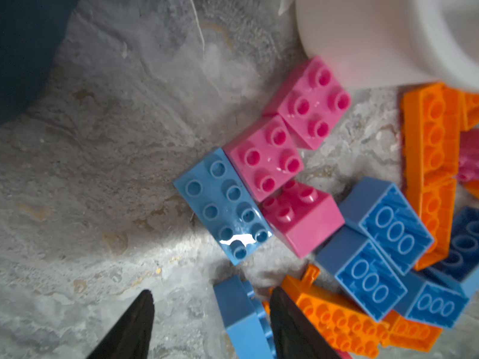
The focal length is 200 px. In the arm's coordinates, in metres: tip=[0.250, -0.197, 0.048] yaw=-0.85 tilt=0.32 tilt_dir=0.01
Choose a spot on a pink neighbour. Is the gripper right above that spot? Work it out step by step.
Pink neighbour: pixel (265, 158)
Where the gripper would land: (196, 255)
Offset right in the picture ≈ 0.034 m
Offset up in the picture ≈ 0.060 m
Picture right, in the arm's axes = (cos(yaw), sin(yaw)) = (cos(-0.85), sin(-0.85)) = (0.660, -0.751)
Picture up, in the arm's axes = (-sin(yaw), cos(yaw)) = (0.751, 0.660)
Move = offset right × picture right + offset up × picture up = 0.034 × (0.660, -0.751) + 0.060 × (0.751, 0.660) = (0.068, 0.014) m
Target = tip + move = (0.250, -0.197) + (0.068, 0.014) = (0.318, -0.183) m
Length of the move = √(0.068² + 0.014²) = 0.069 m
Lined up (within 0.02 m)? 0.069 ≥ 0.02, so no
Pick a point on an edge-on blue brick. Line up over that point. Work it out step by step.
Edge-on blue brick: pixel (241, 317)
Where the gripper would land: (196, 255)
Offset right in the picture ≈ 0.020 m
Offset up in the picture ≈ -0.021 m
Picture right, in the arm's axes = (cos(yaw), sin(yaw)) = (cos(-0.85), sin(-0.85)) = (0.660, -0.751)
Picture up, in the arm's axes = (-sin(yaw), cos(yaw)) = (0.751, 0.660)
Move = offset right × picture right + offset up × picture up = 0.020 × (0.660, -0.751) + (-0.021) × (0.751, 0.660) = (-0.003, -0.029) m
Target = tip + move = (0.250, -0.197) + (-0.003, -0.029) = (0.247, -0.226) m
Length of the move = √((-0.003)² + (-0.029)²) = 0.029 m
Already lined up (within 0.02 m)? 0.029 ≥ 0.02, so no
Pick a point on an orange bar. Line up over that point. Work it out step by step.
Orange bar: pixel (334, 313)
Where the gripper would land: (196, 255)
Offset right in the picture ≈ 0.096 m
Offset up in the picture ≈ -0.044 m
Picture right, in the arm's axes = (cos(yaw), sin(yaw)) = (cos(-0.85), sin(-0.85)) = (0.660, -0.751)
Picture up, in the arm's axes = (-sin(yaw), cos(yaw)) = (0.751, 0.660)
Move = offset right × picture right + offset up × picture up = 0.096 × (0.660, -0.751) + (-0.044) × (0.751, 0.660) = (0.030, -0.101) m
Target = tip + move = (0.250, -0.197) + (0.030, -0.101) = (0.280, -0.298) m
Length of the move = √(0.030² + (-0.101)²) = 0.105 m
Already lined up (within 0.02 m)? 0.105 ≥ 0.02, so no
